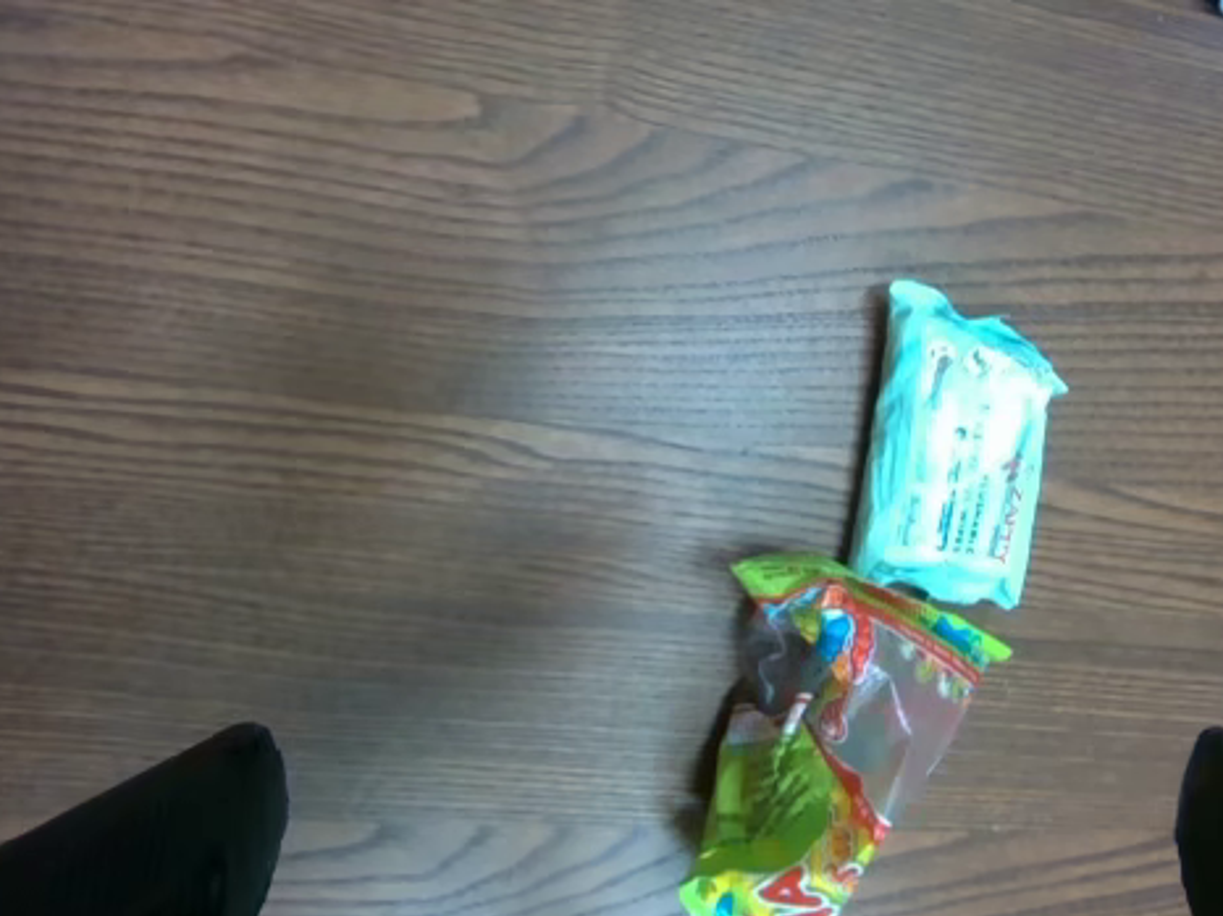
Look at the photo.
Not the length, the width: how wide is the packet at pixel (953,481)? Measure in centimetres. Format: JSON Answer: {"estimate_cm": 6.9}
What depth does the camera see the packet at pixel (953,481) at? Measure in centimetres. Format: JSON Answer: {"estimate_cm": 33.8}
how long is the packet at pixel (953,481) actually, not in the image
Measure in centimetres. Format: JSON Answer: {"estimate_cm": 11.5}
